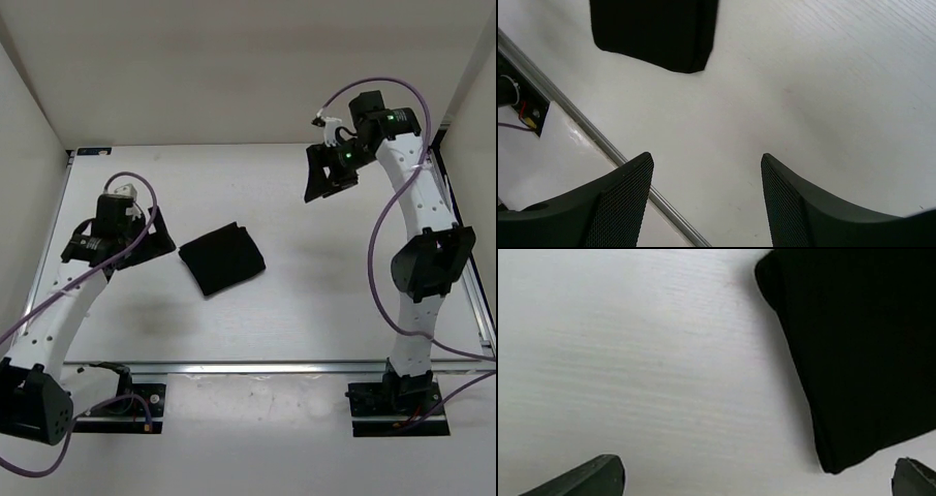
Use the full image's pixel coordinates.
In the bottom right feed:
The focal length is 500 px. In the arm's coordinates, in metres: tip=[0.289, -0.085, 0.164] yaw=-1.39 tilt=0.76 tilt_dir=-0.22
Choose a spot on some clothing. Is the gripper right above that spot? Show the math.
Clothing: at (910, 307)
Where the gripper would land: (675, 391)
Gap right in the image ~ 0.138 m
Gap up in the image ~ 0.049 m
Image right, in the arm's axes = (cos(yaw), sin(yaw)) = (cos(-1.39), sin(-1.39)) = (0.180, -0.984)
Image up, in the arm's axes = (-sin(yaw), cos(yaw)) = (0.984, 0.180)
Move = gap right * image right + gap up * image up = 0.138 * (0.180, -0.984) + 0.049 * (0.984, 0.180) = (0.073, -0.127) m
Target = tip + move = (0.289, -0.085) + (0.073, -0.127) = (0.362, -0.212) m
Distance to move = sqrt(0.073**2 + (-0.127)**2) = 0.146 m
Lined up (within 0.02 m)? 0.146 >= 0.02, so no
